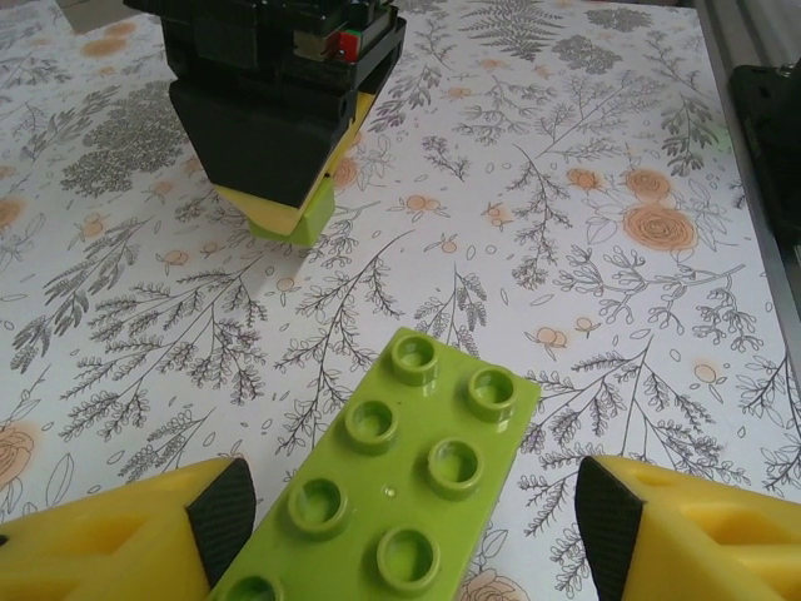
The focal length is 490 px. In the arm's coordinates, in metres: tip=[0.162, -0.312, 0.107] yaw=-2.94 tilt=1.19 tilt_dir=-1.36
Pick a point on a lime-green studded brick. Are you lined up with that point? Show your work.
Lime-green studded brick: at (379, 520)
Spot straight below the gripper: (414, 479)
Error right in the picture ~ -0.005 m
Error up in the picture ~ -0.014 m
Picture right, in the arm's axes = (cos(yaw), sin(yaw)) = (cos(-2.94), sin(-2.94)) = (-0.980, -0.200)
Picture up, in the arm's axes = (-sin(yaw), cos(yaw)) = (0.200, -0.980)
Move = error right * picture right + error up * picture up = -0.005 * (-0.980, -0.200) + (-0.014) * (0.200, -0.980) = (0.002, 0.015) m
Goal = tip + move = (0.162, -0.312) + (0.002, 0.015) = (0.164, -0.297) m
Length of the move = sqrt(0.002**2 + 0.015**2) = 0.015 m
Lined up (within 0.02 m)? 0.015 < 0.02, so yes
